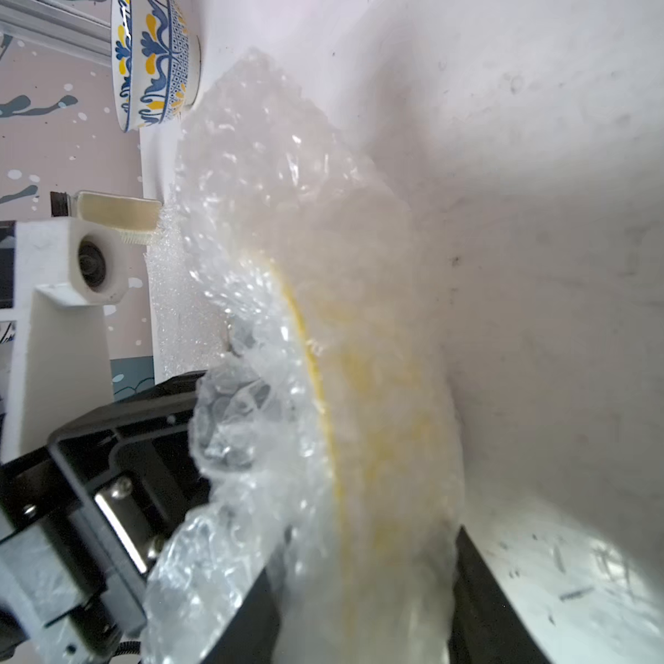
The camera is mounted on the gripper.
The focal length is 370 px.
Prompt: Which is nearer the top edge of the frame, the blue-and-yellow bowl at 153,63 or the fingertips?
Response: the blue-and-yellow bowl at 153,63

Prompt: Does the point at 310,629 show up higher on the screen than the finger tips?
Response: no

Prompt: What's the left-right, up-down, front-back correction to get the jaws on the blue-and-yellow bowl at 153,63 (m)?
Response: left: 0.170, up: 0.130, forward: 0.274

